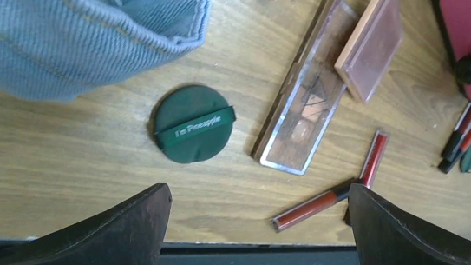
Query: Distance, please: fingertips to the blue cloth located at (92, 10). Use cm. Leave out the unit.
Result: 9.6
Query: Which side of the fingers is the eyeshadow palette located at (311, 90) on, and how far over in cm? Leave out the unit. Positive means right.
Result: 3.5
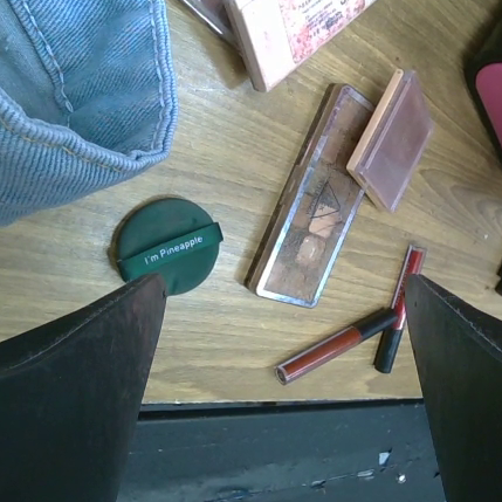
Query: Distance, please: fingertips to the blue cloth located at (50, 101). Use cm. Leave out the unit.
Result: 9.5
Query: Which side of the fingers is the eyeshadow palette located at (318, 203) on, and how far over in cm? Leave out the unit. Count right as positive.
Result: 1.6
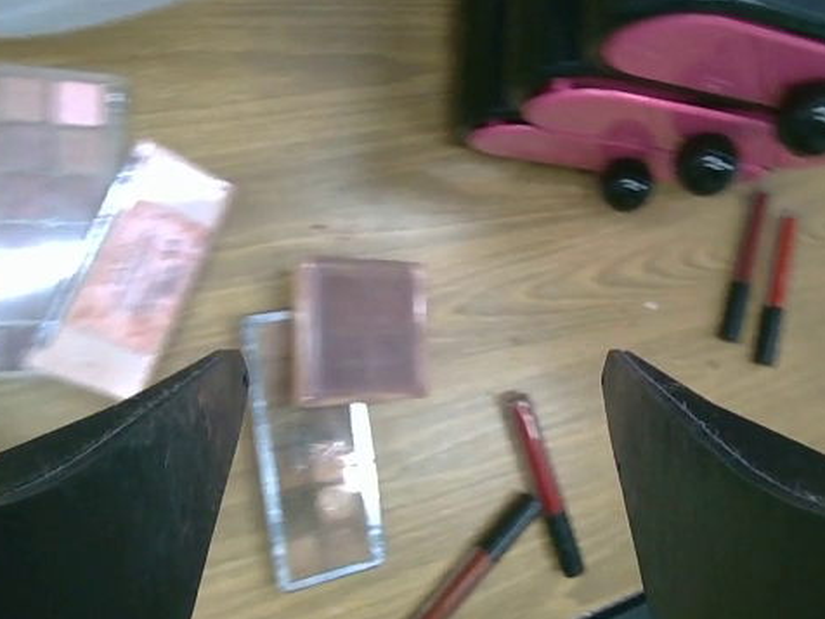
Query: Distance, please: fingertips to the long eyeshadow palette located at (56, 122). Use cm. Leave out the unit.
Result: 23.2
